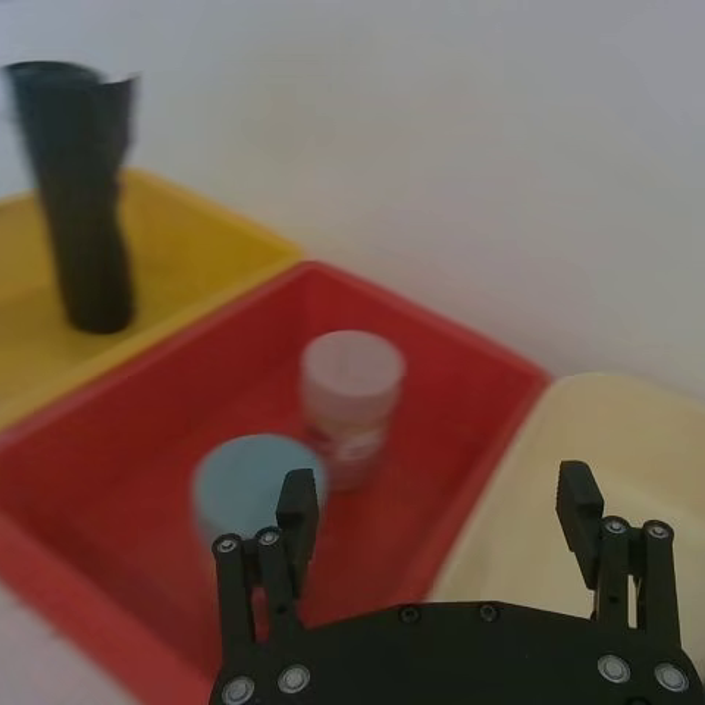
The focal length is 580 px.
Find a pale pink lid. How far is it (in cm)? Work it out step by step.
Pixel: (353, 367)
Edges: (303, 376), (403, 376)
Size in the image = 403 - 303 = 100 px
Physical size: about 5.1 cm
Depth = focal length * physical size / size in the image = 580 * 5.1 / 100 = 29.6 cm
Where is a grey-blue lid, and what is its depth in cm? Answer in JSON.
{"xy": [238, 478], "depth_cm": 23.6}
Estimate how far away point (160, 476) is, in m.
0.325
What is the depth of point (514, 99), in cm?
34.2
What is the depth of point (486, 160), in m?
0.368
